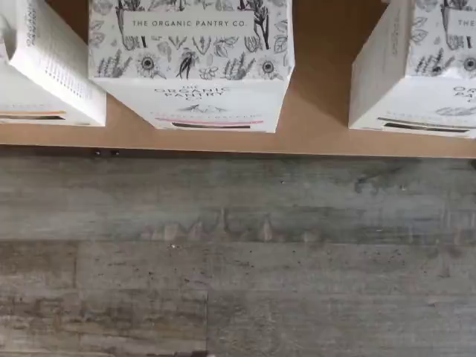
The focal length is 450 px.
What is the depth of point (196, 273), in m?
0.504
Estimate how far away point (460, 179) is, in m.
0.507
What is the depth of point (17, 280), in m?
0.509
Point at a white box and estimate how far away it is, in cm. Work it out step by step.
Pixel: (198, 65)
Endpoints: (90, 66), (294, 66)
Size in pixels = 294 − 90 = 204 px
True size ≈ 12.1 cm
Distance from the camera = focal length × true size / size in pixels = 450 × 12.1 / 204 = 26.7 cm
